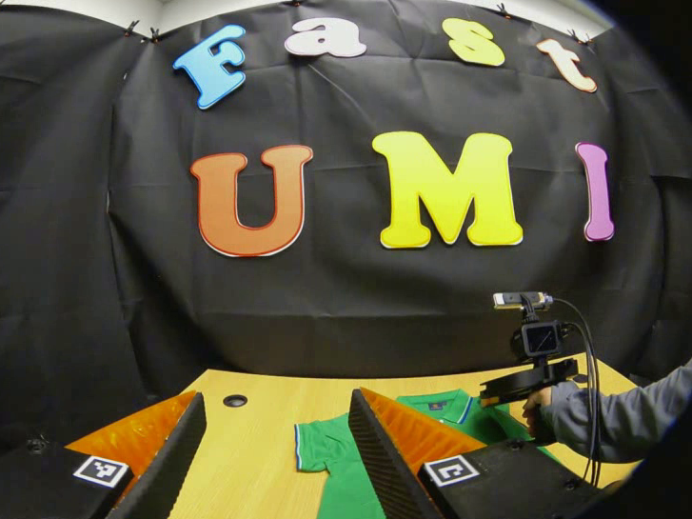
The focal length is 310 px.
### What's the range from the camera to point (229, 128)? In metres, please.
Approximately 0.730 metres.

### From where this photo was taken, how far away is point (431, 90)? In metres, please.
Around 0.688 metres.

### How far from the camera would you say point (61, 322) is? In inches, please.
Depth: 18.5 inches.

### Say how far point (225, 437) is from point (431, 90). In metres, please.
1.010 metres or so.

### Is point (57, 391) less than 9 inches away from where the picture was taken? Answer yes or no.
No

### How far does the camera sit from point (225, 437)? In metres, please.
0.407 metres or so.

